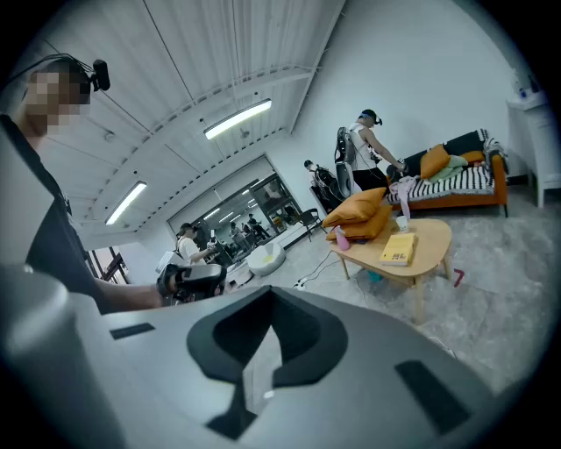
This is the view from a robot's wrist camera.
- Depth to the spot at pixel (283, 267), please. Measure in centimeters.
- 261.2 centimeters
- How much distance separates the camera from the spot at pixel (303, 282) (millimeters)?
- 1746 millimeters
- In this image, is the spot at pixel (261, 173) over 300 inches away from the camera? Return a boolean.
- False
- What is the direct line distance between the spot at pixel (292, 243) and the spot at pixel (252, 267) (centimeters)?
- 121.5 centimeters
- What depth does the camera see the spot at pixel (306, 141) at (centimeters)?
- 322.7 centimeters
